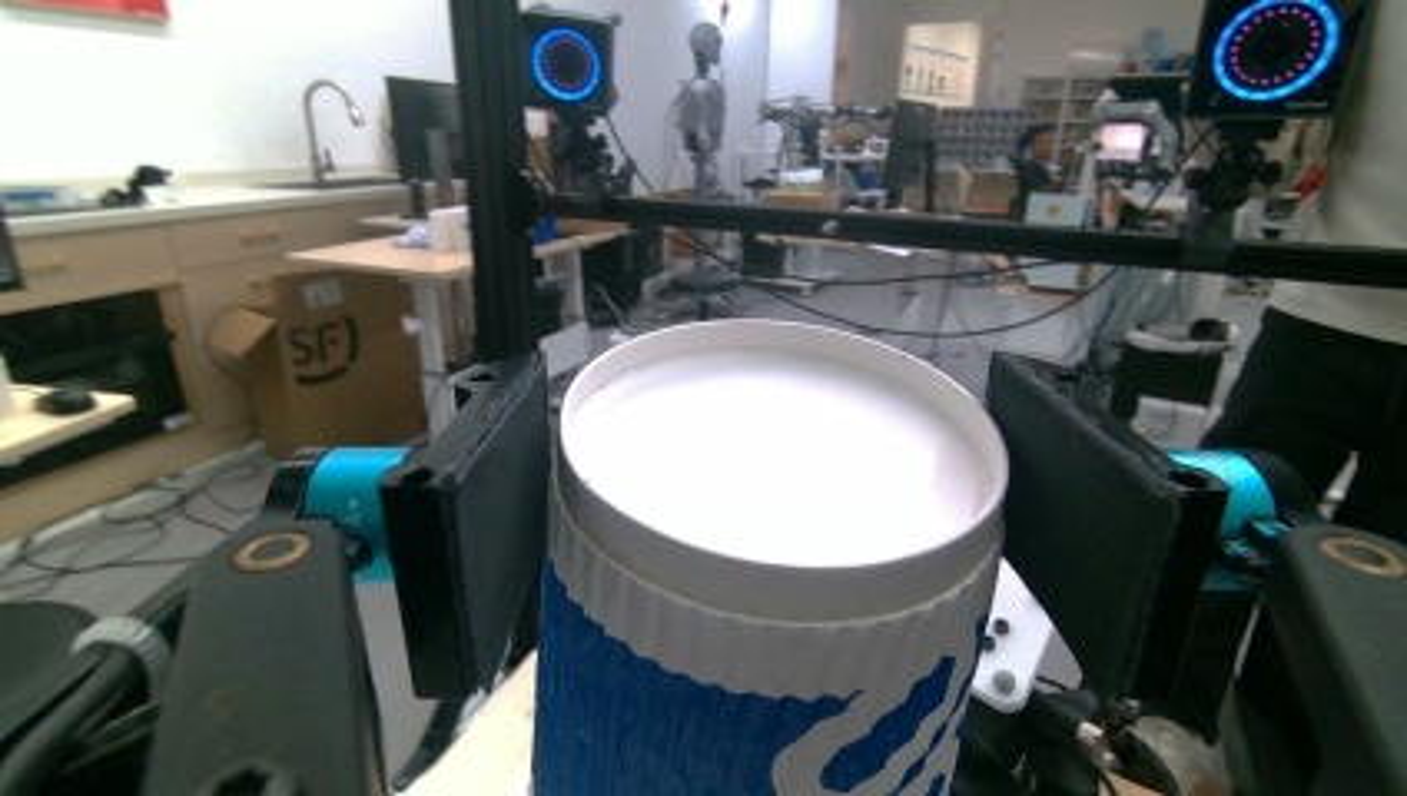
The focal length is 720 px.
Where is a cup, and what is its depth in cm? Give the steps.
Location: (771, 499)
Endpoints: (550, 551), (994, 577)
Size in pixels = √((994 - 550)² + (577 - 551)²) = 445 px
Real size ≈ 5.2 cm
Depth = focal length × real size / size in pixels = 720 × 5.2 / 445 = 8.4 cm
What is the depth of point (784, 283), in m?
4.675
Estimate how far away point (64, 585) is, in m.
1.808
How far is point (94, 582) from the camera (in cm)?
182.8
